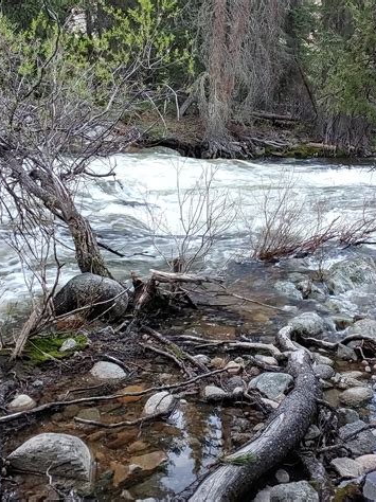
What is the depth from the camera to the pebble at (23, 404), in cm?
393.0
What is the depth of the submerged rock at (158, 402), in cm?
396.3
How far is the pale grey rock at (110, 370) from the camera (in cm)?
445.3
